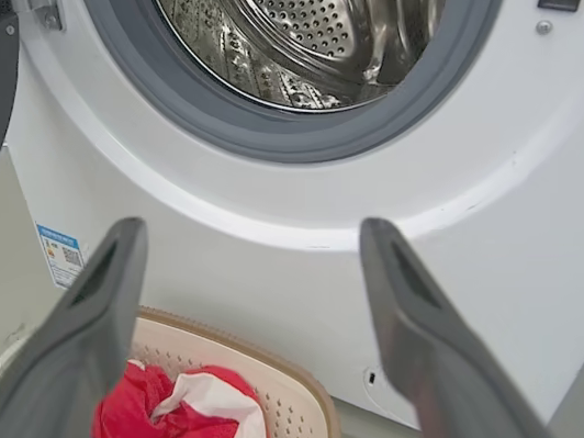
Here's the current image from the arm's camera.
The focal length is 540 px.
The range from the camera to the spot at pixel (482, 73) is 15 in.
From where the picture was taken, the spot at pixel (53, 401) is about 3 in away.
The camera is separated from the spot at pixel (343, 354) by 23 in.
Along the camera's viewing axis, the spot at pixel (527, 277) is 17 in out.
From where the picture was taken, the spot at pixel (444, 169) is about 17 in away.
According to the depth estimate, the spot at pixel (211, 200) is 21 in from the camera.
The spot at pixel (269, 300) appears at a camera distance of 22 in.
